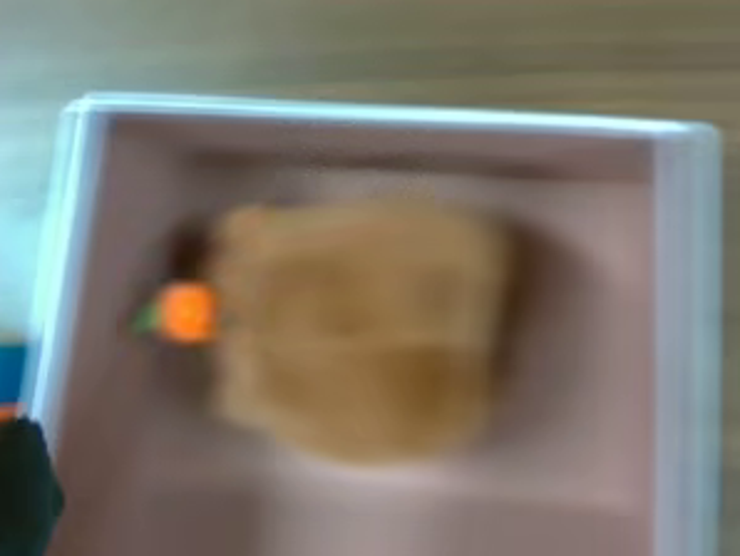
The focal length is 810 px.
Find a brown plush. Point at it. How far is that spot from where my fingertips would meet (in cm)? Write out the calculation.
Where the fingertips would meet: pixel (425, 461), depth ≈ 9.5 cm
Brown plush: pixel (361, 284), depth ≈ 25.1 cm
Forward = object depth - fingertip depth = 25.1 - 9.5 = 15.6 cm
Right of the fingertips ≈ -2.0 cm
Down from the fingertips ≈ 0.2 cm
Straight-line distance = √(forward² + right² + down²) = √(15.6² + (-2.0)² + 0.2²) = 15.7 cm
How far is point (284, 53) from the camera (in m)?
0.350
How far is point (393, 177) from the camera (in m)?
0.331
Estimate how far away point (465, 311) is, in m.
0.256
